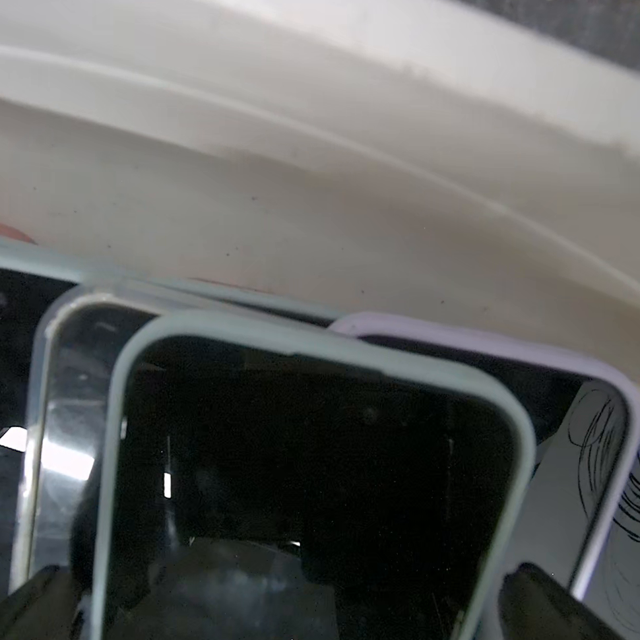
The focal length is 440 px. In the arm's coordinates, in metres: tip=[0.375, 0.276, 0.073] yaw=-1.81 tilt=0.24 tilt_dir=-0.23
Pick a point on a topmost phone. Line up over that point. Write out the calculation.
Topmost phone: pixel (307, 522)
Going straight down, the gripper lands at: (293, 587)
Error right in the image ~ 0.003 m
Error up in the image ~ 0.015 m
Image right, in the arm's axes = (cos(yaw), sin(yaw)) = (cos(-1.81), sin(-1.81)) = (-0.237, -0.972)
Image up, in the arm's axes = (-sin(yaw), cos(yaw)) = (0.972, -0.237)
Move = error right * image right + error up * image up = 0.003 * (-0.237, -0.972) + 0.015 * (0.972, -0.237) = (0.014, -0.006) m
Target = tip + move = (0.375, 0.276) + (0.014, -0.006) = (0.389, 0.270) m
Distance to move = sqrt(0.014**2 + (-0.006)**2) = 0.015 m
Lined up to begin with (within 0.02 m)? 0.015 < 0.02, so yes
